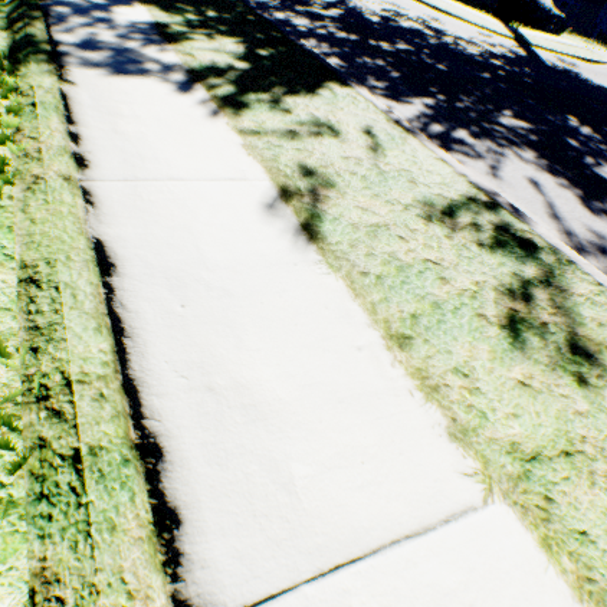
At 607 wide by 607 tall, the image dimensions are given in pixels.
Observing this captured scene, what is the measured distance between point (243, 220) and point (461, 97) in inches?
217

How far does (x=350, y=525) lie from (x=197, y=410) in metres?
0.64

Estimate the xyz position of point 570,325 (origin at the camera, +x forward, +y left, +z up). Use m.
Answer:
(2.73, -1.54, -0.12)

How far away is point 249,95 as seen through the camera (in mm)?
4169

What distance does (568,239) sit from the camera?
3.92m

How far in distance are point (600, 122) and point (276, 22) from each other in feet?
18.8

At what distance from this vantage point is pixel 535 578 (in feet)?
5.17

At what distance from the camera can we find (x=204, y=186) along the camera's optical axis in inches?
110

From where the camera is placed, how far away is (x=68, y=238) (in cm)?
213

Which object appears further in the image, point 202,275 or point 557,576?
point 202,275

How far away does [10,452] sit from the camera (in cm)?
149

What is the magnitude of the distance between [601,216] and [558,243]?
144 centimetres

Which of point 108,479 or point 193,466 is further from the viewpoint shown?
point 193,466

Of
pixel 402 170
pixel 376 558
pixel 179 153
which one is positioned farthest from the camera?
pixel 402 170

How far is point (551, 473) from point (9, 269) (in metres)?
2.45

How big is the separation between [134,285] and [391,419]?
1243 millimetres

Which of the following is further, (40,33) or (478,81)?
(478,81)

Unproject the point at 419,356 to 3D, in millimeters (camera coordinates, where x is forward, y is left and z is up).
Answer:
(2189, -538, -237)

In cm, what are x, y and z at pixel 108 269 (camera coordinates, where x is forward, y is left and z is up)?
(206, 89, 16)

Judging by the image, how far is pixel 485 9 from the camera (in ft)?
68.2

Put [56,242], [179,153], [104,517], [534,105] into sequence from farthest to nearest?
1. [534,105]
2. [179,153]
3. [56,242]
4. [104,517]

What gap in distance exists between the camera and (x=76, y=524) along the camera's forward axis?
1323mm

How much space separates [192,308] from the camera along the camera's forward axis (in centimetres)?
203
